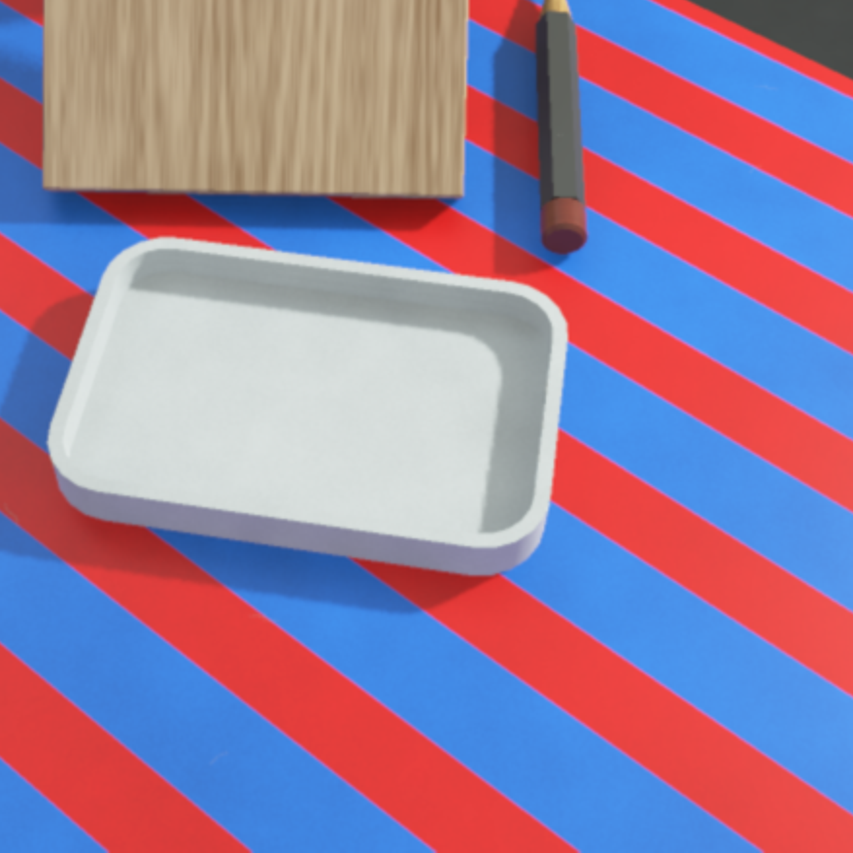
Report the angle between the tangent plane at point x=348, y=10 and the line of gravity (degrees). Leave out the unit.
49
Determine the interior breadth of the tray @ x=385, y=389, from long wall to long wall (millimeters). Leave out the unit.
62
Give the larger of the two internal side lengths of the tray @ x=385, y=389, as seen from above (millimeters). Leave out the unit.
97
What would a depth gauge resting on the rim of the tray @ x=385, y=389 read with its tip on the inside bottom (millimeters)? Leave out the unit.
8
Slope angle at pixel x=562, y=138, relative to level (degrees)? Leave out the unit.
1
